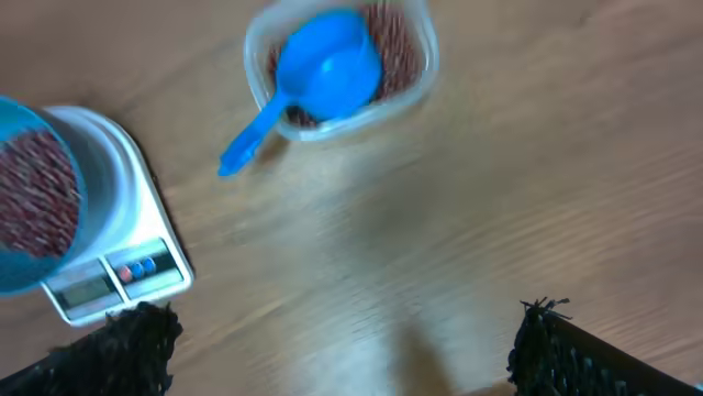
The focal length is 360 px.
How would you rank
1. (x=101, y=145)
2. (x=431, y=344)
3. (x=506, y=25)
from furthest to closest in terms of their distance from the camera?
1. (x=431, y=344)
2. (x=506, y=25)
3. (x=101, y=145)

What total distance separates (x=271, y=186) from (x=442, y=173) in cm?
18.3

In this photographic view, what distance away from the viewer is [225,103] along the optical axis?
37.6cm

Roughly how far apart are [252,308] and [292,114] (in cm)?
22.1

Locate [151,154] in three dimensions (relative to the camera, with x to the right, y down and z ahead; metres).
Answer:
(-0.214, -0.045, 0.384)

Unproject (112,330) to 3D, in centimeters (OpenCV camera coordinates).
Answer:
(-5.0, 2.8, 7.4)

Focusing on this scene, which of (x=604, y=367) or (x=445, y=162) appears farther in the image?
(x=445, y=162)

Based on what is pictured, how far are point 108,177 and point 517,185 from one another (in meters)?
0.41

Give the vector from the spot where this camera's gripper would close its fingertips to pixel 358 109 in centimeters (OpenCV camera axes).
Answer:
(0.9, -11.0, 21.5)

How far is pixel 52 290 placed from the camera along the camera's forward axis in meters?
0.38

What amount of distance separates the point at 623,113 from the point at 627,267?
0.543ft

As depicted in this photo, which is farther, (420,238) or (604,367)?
(420,238)

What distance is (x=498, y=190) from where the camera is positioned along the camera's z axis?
1.244 feet

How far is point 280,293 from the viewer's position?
15.67 inches

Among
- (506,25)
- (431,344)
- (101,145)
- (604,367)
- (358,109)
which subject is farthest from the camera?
(431,344)

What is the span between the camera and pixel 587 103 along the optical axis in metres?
0.37

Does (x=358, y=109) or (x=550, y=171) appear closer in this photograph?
(x=358, y=109)

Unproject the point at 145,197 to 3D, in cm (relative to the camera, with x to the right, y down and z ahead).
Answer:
(-21.0, 0.1, 36.6)

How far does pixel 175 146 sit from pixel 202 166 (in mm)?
36

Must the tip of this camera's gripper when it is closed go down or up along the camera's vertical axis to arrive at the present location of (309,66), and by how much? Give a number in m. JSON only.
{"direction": "up", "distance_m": 0.145}

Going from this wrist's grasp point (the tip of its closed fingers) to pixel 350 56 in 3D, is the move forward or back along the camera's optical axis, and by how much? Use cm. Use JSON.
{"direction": "forward", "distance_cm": 19.1}

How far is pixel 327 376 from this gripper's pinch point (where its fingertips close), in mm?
359

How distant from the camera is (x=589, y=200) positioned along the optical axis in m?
0.38

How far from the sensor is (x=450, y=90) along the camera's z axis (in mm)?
369

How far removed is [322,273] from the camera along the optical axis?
394 millimetres

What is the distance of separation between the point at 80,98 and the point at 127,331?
16.06 inches

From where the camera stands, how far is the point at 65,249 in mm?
338
